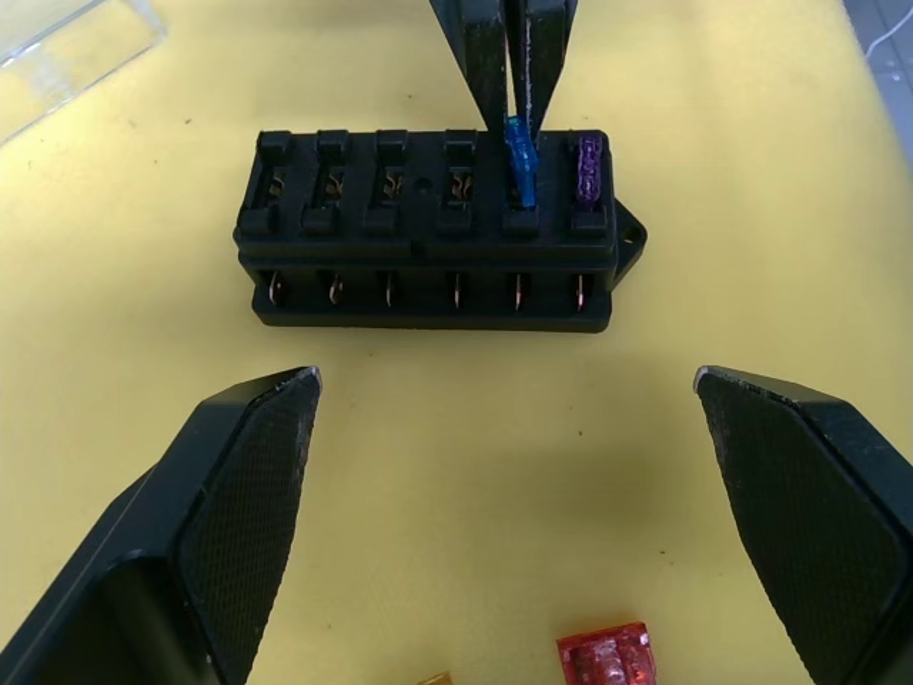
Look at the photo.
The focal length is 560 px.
Operator: Is the width of the black fuse box above 2 cm? Answer yes or no.
Robot: yes
Operator: Between the red fuse located at 607,657 and the purple fuse located at 591,143, how far is it in centimeters? Just the number.
Robot: 10.9
Operator: how long is the black fuse box actually, not in the image
In centimeters, please. Just the number.
Robot: 10.1
Operator: Which is farther away in this picture, the red fuse located at 607,657 or the purple fuse located at 591,143?
Robot: purple fuse
Operator: how far the blue fuse located at 524,160 from the black fuse box located at 388,229
In centimeters, please. Just the number.
Robot: 3.3
